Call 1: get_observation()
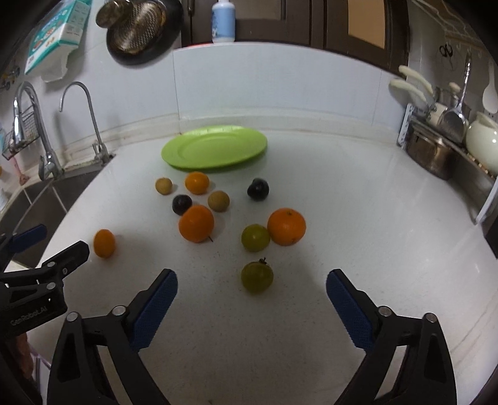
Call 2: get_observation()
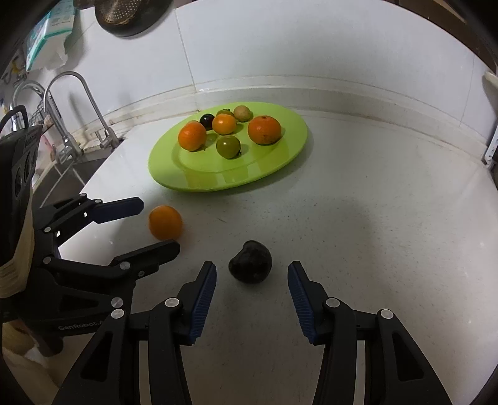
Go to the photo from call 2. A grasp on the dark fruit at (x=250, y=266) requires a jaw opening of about 0.025 metres.
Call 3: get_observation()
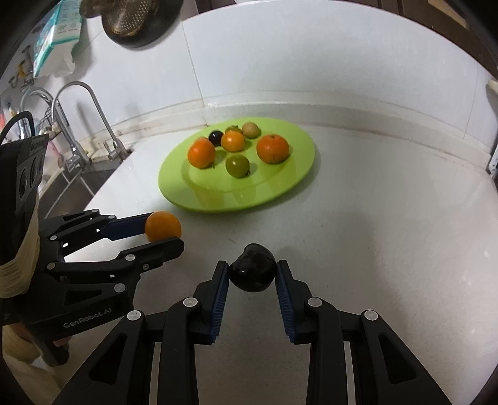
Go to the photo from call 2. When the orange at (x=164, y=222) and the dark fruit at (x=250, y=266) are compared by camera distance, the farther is the orange.
